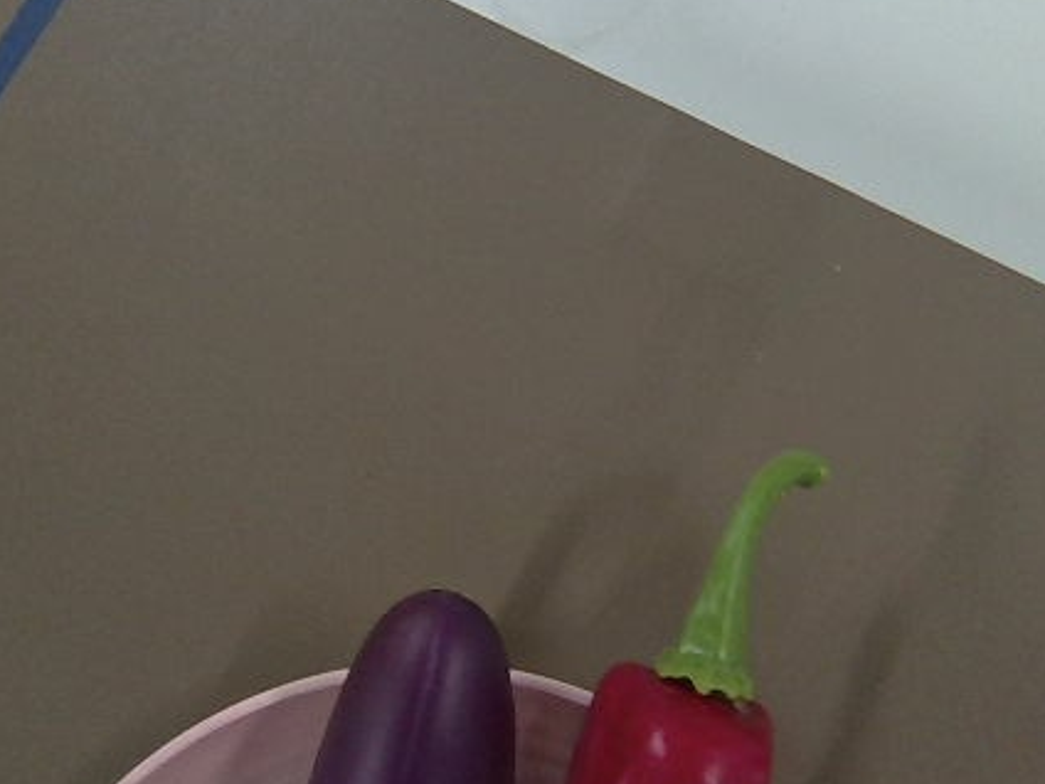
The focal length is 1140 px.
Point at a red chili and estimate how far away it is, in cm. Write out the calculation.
Location: (671, 765)
Edge pixels: (595, 693), (770, 734)
Size in pixels = sqrt((770 - 595)**2 + (734 - 693)**2) = 180 px
Actual size ~ 3.2 cm
Distance = focal length * actual size / size in pixels = 1140 * 3.2 / 180 = 20.3 cm
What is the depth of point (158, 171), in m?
0.306
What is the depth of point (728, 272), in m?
0.278
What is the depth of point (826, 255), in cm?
27.5
